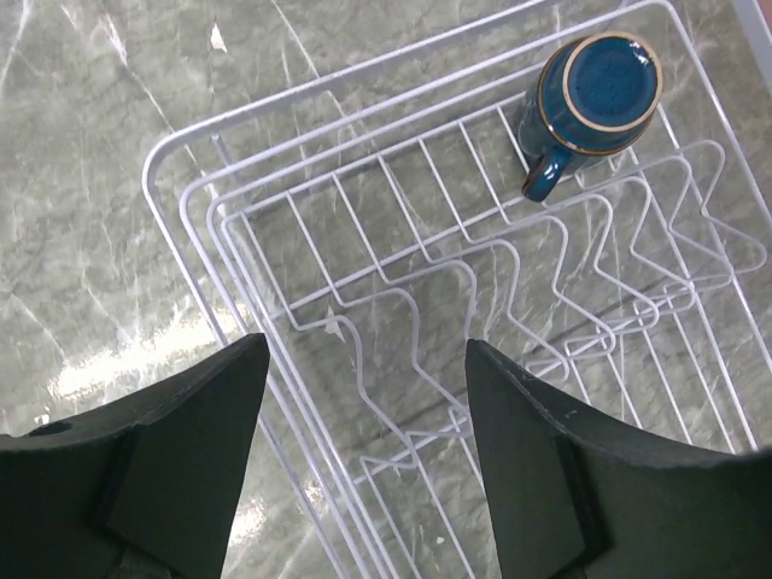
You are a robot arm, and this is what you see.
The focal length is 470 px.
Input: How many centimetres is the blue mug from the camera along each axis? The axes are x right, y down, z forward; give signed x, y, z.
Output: 10.6, -9.8, 23.7
